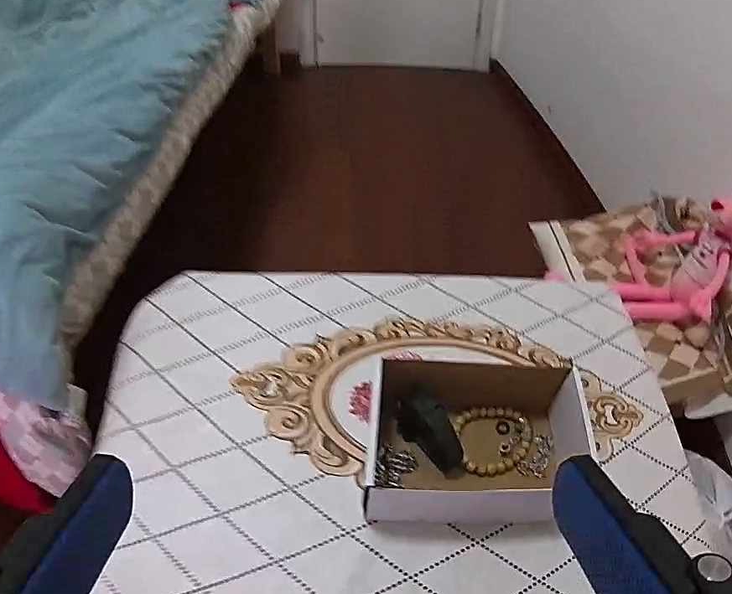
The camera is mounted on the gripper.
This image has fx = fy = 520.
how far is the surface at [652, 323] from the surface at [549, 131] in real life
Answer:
112.6 centimeters
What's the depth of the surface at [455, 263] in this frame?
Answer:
133.3 centimeters
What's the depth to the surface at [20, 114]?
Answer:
69.0 centimeters
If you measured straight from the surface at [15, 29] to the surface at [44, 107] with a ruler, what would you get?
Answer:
118.0 centimeters
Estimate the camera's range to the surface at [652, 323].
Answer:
87.5 centimeters
